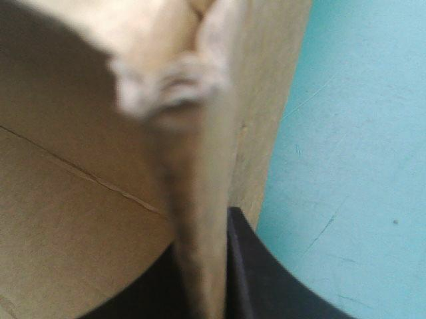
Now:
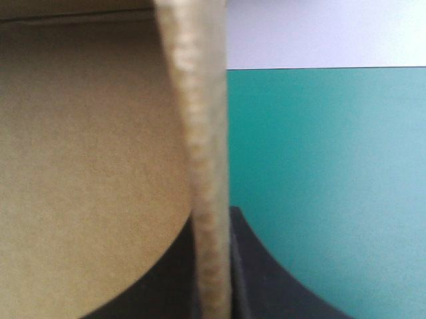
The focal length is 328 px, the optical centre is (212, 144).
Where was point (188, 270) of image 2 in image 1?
on the gripper
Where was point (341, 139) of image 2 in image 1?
out of view
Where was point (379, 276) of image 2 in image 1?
[332, 66]
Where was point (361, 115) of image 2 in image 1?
out of view
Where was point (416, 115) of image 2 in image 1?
out of view
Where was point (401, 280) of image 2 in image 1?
[358, 70]
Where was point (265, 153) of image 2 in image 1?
out of view
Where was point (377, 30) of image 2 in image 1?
out of view
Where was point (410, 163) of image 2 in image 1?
out of view
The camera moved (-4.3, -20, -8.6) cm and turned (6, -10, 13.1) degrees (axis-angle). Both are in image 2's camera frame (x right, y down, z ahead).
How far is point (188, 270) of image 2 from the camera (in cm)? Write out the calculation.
Match in image 1: it moves with the camera, so can't triangulate
Estimated depth: about 7.8 cm
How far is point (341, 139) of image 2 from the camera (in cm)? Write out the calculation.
Match in image 1: out of view, so can't triangulate
Estimated depth: about 43.9 cm
